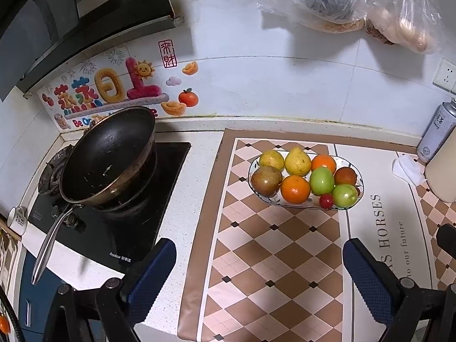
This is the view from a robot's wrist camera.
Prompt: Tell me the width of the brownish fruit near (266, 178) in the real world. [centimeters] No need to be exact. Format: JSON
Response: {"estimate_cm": 6}

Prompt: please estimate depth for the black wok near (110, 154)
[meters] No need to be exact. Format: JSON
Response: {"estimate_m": 0.47}

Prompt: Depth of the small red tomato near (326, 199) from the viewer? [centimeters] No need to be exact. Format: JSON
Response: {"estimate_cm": 39}

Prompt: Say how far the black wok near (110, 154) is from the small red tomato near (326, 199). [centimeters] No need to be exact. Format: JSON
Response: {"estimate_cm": 58}

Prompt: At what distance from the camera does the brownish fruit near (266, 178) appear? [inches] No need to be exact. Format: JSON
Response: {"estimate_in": 16}

